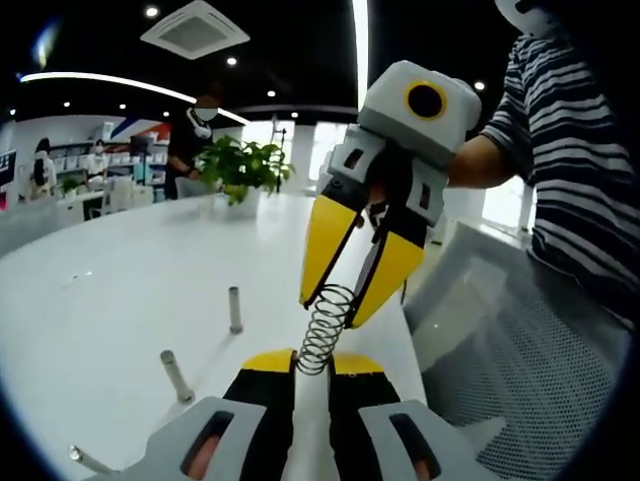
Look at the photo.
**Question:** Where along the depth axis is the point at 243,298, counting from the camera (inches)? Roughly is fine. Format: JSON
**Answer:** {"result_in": 12}

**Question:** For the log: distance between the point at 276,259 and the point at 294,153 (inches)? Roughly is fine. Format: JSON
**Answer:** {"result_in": 182}

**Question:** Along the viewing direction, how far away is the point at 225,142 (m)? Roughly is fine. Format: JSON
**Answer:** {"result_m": 0.72}

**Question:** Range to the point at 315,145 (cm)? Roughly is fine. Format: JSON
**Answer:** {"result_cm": 455}

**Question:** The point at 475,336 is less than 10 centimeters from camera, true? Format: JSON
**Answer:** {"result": false}

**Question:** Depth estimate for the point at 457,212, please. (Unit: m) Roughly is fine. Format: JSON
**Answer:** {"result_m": 3.60}

